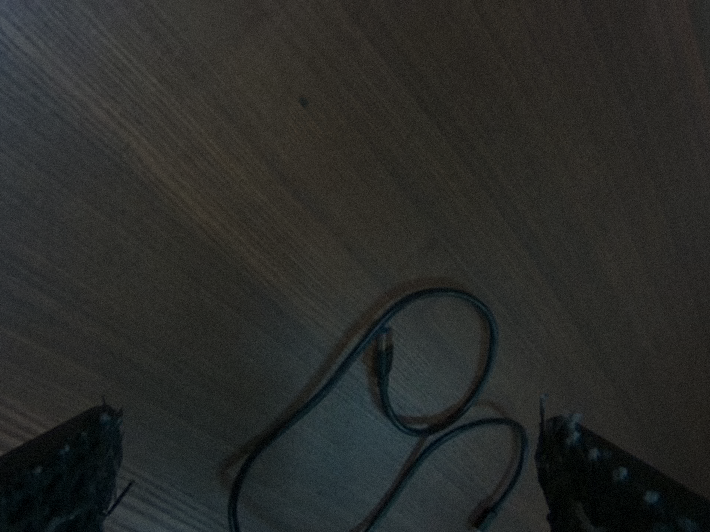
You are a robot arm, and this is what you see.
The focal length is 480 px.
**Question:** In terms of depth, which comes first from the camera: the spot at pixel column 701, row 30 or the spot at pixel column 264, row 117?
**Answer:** spot at pixel column 264, row 117

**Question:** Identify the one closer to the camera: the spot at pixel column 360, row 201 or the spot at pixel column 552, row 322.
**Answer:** spot at pixel column 360, row 201

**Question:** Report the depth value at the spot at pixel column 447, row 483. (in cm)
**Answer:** 38.6

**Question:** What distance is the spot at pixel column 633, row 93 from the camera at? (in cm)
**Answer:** 37.9

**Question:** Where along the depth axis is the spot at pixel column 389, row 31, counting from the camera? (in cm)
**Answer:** 26.8

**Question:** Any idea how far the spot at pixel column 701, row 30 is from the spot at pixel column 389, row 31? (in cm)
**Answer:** 29.4

